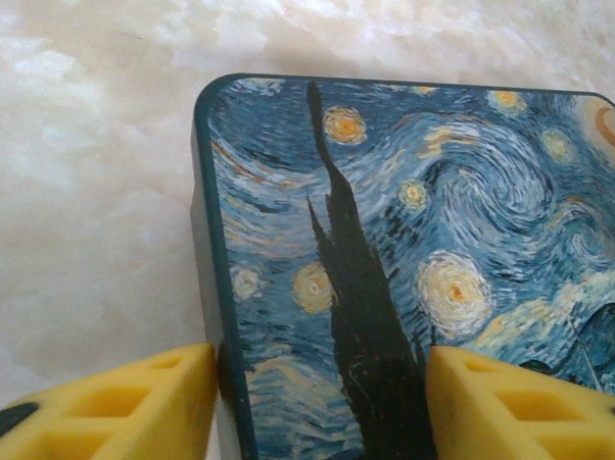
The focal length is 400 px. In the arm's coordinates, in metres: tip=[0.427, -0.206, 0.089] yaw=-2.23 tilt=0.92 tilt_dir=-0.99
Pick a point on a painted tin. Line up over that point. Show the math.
Painted tin: pixel (429, 205)
Where the gripper would land: (323, 364)
Offset right in the picture ≈ 0.030 m
Offset up in the picture ≈ 0.043 m
Picture right, in the arm's axes = (cos(yaw), sin(yaw)) = (cos(-2.23), sin(-2.23)) = (-0.612, -0.790)
Picture up, in the arm's axes = (-sin(yaw), cos(yaw)) = (0.790, -0.612)
Move = offset right × picture right + offset up × picture up = 0.030 × (-0.612, -0.790) + 0.043 × (0.790, -0.612) = (0.016, -0.050) m
Goal = tip + move = (0.427, -0.206) + (0.016, -0.050) = (0.443, -0.256) m
Length of the move = √(0.016² + (-0.050)²) = 0.052 m
Lined up before moving (within 0.02 m)? 0.052 ≥ 0.02, so no
